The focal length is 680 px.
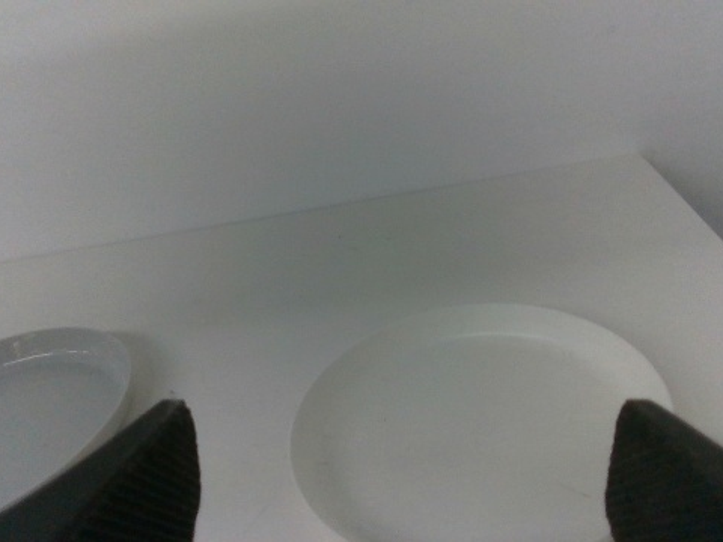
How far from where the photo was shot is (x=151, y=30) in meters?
0.565

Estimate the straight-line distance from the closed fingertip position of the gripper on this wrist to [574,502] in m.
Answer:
0.209

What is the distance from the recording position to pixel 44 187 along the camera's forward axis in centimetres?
63.3

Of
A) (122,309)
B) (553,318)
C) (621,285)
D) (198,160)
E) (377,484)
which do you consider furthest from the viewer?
(198,160)

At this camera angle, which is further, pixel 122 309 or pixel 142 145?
pixel 142 145

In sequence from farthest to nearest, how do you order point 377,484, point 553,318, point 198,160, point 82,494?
point 198,160 > point 553,318 > point 377,484 > point 82,494

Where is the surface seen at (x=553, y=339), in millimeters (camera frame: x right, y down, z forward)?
(110, 39, 390)

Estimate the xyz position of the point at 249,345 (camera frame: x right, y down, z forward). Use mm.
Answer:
(-76, 51, 461)

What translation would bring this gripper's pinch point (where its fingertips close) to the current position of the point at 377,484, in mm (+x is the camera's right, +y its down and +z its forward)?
(1, 70, 208)

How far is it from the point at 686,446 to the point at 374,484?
9.70 inches

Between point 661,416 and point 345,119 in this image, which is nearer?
point 661,416

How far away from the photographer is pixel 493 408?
1.176ft

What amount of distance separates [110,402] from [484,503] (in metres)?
0.247

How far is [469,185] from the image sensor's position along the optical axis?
0.628 meters

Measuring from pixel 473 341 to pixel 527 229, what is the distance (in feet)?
0.514

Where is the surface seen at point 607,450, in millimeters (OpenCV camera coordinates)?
(114, 84, 318)

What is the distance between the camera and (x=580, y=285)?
0.449 metres

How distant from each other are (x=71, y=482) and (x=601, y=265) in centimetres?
42.9

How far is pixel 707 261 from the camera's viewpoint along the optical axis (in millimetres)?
447

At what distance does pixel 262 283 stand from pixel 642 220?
0.293 meters

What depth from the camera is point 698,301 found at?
410mm

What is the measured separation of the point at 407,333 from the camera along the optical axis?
413 millimetres

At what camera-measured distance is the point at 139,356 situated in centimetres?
47.4

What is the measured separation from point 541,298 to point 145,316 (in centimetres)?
29.4

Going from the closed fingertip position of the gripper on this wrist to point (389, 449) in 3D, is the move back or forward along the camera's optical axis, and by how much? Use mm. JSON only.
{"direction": "forward", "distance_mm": 228}

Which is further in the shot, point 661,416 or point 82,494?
point 661,416

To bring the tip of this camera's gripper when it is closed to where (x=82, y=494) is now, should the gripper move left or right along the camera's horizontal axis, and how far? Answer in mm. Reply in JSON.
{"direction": "left", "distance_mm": 41}
